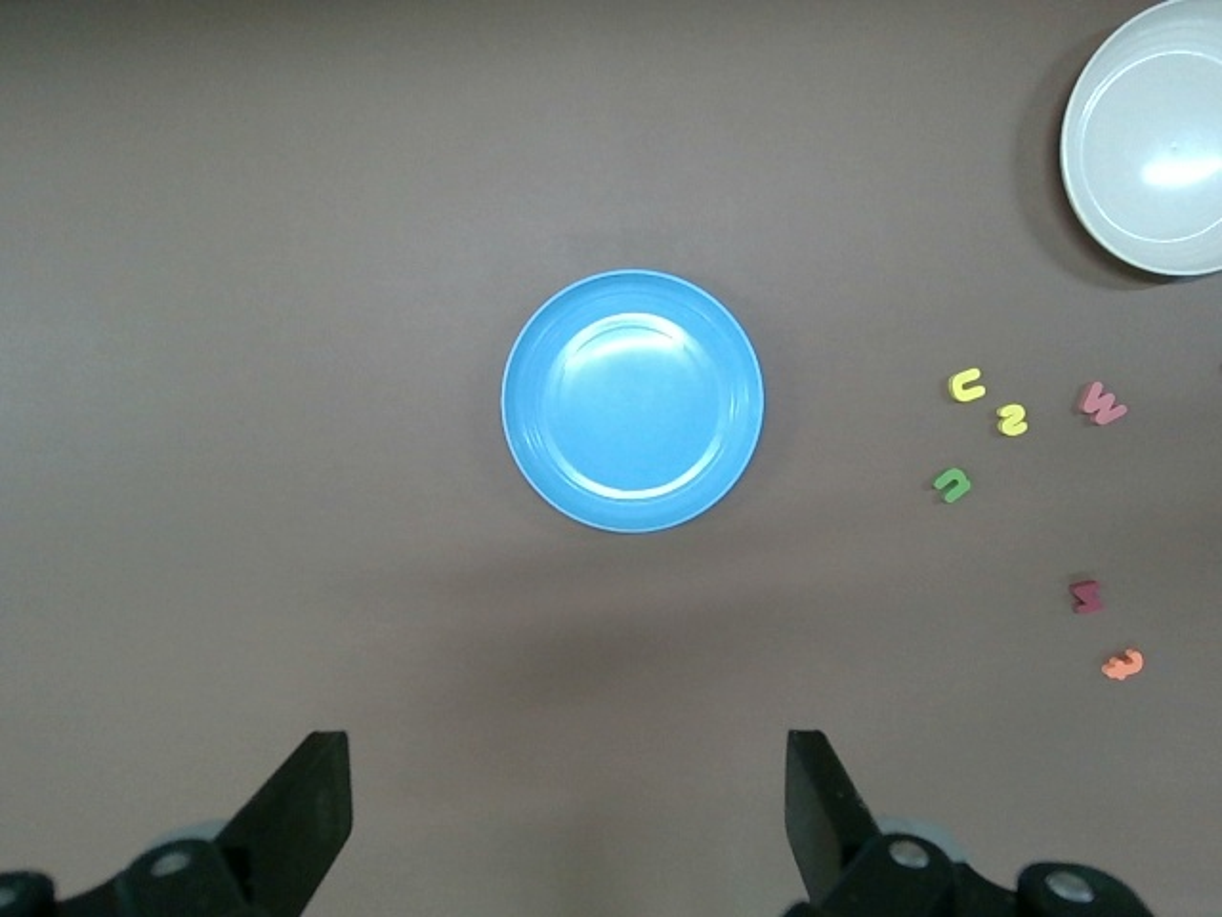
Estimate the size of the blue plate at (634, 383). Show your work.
Actual span ≈ 19.8 cm
Opposite edges: (632, 270), (632, 532)
Apparent span = 532 − 270 = 262 px
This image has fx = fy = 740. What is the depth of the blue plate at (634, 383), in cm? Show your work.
Depth = focal length × actual span / apparent span = 740 × 19.8 / 262 = 55.9 cm
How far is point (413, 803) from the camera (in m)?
0.619
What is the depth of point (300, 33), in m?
0.548
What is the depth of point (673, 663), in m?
0.608
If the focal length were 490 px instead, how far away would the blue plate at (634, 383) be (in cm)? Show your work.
Depth = focal length × actual span / apparent span = 490 × 19.8 / 262 = 37.0 cm
